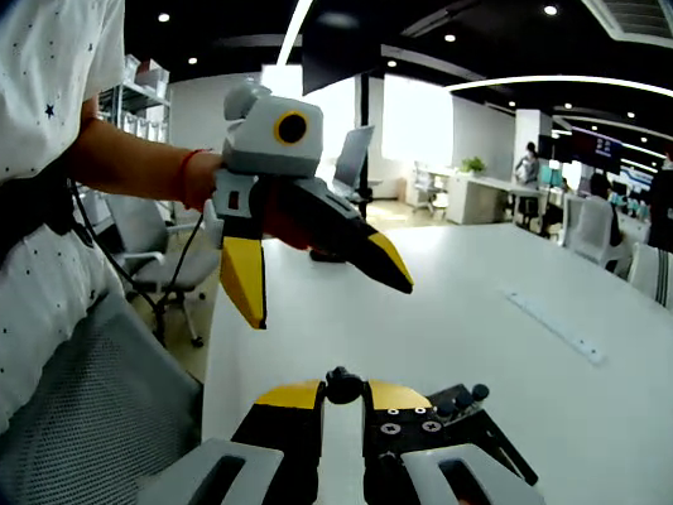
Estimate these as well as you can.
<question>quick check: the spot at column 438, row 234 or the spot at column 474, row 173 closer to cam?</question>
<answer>The spot at column 438, row 234, it seems.</answer>
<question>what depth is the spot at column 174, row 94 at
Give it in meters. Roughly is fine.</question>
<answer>Roughly 3.2m from the viewpoint.</answer>
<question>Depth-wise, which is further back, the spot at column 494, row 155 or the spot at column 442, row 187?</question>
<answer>The spot at column 494, row 155 is deeper.</answer>
